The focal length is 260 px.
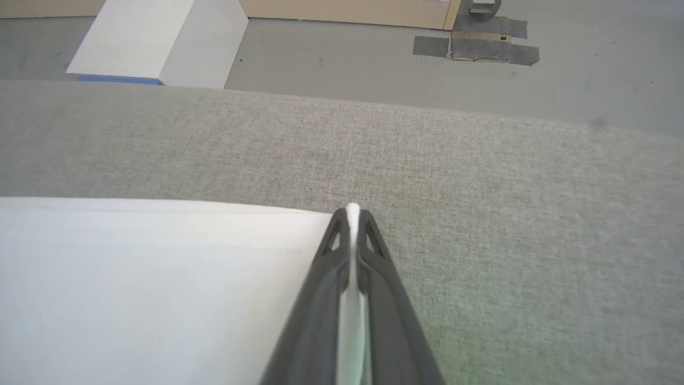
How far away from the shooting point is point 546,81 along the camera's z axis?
20.51 inches

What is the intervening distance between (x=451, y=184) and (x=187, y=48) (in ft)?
1.902

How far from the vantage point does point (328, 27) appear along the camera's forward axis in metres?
0.616

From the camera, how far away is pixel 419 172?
11.2 centimetres

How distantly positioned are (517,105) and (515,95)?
2.6 cm

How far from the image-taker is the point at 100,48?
18.89 inches

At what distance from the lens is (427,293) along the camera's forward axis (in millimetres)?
87

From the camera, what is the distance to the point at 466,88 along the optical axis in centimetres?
53.2

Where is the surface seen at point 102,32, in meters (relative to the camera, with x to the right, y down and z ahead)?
(-0.470, -0.313, 0.494)

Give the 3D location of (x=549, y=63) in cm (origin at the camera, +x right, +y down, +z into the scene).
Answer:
(43.3, -26.6, 53.2)

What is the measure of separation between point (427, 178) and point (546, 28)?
705mm

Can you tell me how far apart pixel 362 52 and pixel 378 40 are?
0.151ft

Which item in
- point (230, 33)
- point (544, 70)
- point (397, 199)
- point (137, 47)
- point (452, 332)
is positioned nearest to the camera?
point (452, 332)

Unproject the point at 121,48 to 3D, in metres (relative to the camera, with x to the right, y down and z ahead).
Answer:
(-0.407, -0.264, 0.468)

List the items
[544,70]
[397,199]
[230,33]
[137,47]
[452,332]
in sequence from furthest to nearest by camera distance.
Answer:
[230,33], [544,70], [137,47], [397,199], [452,332]

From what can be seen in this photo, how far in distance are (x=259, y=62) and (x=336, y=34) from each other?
194mm

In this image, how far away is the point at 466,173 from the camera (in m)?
0.111

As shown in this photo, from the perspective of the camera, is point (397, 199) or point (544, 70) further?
point (544, 70)

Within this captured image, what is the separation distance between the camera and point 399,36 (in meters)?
0.584

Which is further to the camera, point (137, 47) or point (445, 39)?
point (445, 39)

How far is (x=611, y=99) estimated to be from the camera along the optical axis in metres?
0.495

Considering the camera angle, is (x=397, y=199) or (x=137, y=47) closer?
(x=397, y=199)

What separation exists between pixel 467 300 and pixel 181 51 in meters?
0.597
